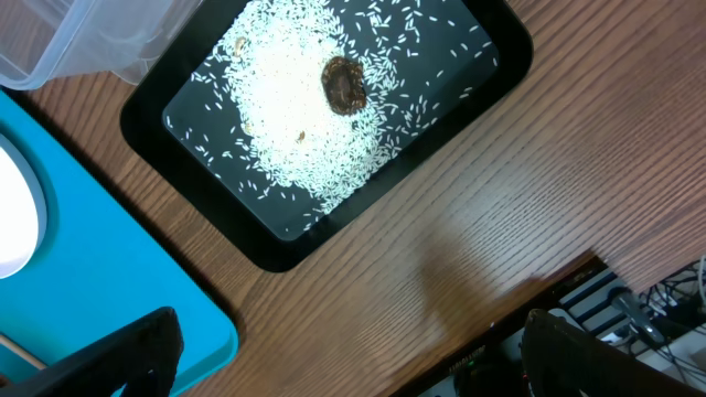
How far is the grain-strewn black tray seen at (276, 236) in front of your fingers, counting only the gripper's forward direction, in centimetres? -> 22.7 cm
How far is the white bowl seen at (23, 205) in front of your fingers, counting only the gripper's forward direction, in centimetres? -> 24.4 cm
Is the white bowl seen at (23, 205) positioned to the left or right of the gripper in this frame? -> left
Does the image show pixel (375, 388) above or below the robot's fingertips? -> below
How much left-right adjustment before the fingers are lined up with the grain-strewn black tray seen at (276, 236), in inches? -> left by 2.9 in
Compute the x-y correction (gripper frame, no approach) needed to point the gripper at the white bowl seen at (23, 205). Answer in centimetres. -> left by 32.7 cm, down by 8.3 cm
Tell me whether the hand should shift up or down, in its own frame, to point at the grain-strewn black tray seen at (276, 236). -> down
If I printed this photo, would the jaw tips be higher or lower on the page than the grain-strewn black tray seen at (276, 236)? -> lower
